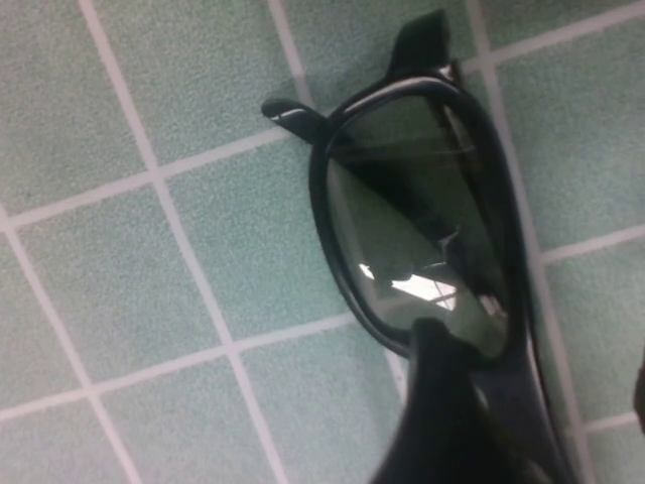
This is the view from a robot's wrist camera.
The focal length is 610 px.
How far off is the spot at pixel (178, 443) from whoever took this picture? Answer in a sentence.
The camera is 6.9 in from the spot at pixel (178, 443).
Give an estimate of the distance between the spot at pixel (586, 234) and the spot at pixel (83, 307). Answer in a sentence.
It's about 5.2 in.
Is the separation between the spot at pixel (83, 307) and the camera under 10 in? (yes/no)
yes
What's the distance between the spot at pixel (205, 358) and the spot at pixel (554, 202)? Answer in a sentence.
I get 3.9 in.
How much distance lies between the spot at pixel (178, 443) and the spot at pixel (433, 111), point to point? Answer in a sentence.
I get 4.5 in.
